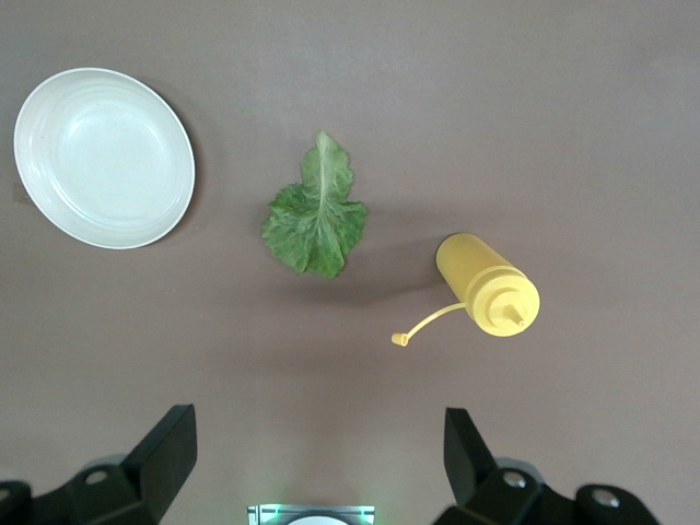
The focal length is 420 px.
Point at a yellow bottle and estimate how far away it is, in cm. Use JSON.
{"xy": [499, 298], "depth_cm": 37.3}
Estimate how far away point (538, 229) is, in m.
0.533
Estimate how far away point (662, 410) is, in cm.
61.8
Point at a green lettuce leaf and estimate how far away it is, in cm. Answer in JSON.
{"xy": [312, 229], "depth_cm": 50.9}
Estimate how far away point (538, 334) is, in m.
0.576
